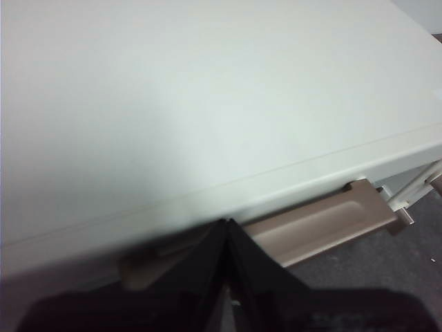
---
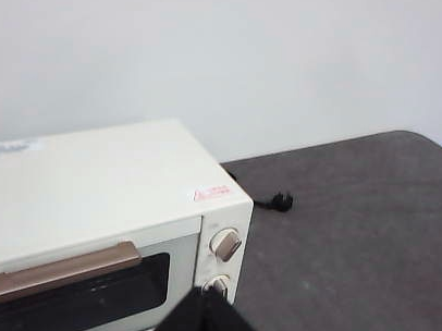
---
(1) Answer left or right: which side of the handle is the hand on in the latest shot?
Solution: Right.
